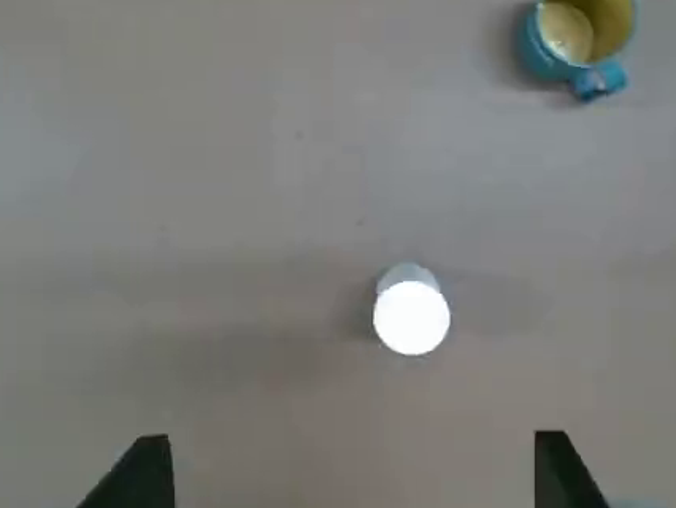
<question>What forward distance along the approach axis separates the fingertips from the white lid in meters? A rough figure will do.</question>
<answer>0.32</answer>
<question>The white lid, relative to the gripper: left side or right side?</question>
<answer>right</answer>
